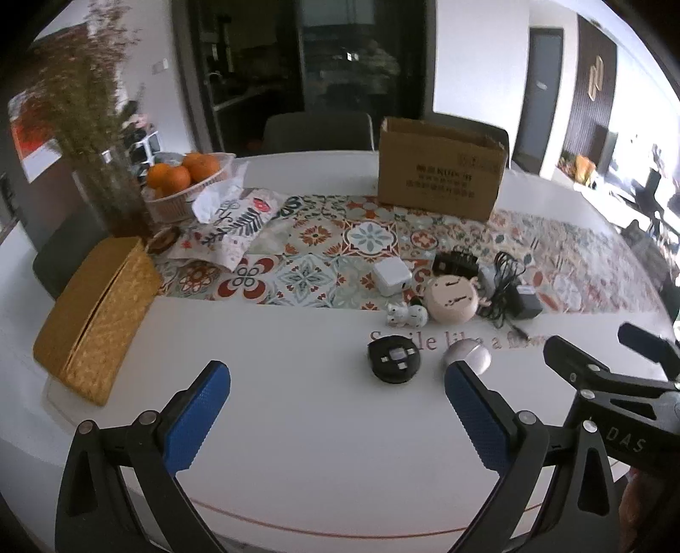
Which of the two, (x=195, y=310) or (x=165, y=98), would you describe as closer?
(x=195, y=310)

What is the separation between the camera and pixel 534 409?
0.223 meters

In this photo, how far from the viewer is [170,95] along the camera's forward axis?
3.689 feet

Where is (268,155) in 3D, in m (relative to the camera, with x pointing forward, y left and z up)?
(0.742, 0.219, 0.430)

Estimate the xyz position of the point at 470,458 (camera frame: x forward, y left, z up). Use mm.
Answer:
(203, -138, -175)

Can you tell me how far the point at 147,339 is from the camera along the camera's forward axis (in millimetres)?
312

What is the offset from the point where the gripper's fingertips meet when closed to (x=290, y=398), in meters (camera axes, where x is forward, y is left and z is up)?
(0.132, 0.050, -0.083)

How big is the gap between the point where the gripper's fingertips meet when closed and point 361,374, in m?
0.162

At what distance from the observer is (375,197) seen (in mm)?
518

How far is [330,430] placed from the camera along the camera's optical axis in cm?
23.8

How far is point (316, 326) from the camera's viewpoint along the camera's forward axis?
322mm

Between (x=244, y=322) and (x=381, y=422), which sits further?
(x=244, y=322)

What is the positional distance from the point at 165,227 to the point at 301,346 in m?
0.427

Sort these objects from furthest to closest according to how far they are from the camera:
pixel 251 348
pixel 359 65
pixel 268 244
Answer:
pixel 359 65 → pixel 268 244 → pixel 251 348

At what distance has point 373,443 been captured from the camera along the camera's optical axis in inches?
8.92

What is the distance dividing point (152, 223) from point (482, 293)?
2.080 feet

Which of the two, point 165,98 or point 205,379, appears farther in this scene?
point 165,98

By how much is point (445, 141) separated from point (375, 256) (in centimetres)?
23.5

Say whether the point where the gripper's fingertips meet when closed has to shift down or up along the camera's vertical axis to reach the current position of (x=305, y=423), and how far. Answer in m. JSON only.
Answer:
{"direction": "down", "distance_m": 0.104}

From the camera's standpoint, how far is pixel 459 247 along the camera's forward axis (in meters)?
0.406

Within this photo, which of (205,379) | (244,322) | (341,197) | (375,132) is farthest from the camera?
(375,132)

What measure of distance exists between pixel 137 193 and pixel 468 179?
63.2 cm

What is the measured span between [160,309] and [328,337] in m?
0.275

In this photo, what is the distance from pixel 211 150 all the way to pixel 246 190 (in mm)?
1604

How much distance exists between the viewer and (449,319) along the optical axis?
290 mm

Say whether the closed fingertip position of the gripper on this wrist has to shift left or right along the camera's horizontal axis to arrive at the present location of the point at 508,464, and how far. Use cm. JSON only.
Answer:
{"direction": "right", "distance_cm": 5.0}

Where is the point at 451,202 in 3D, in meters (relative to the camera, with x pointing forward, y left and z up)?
(0.442, -0.217, 0.165)
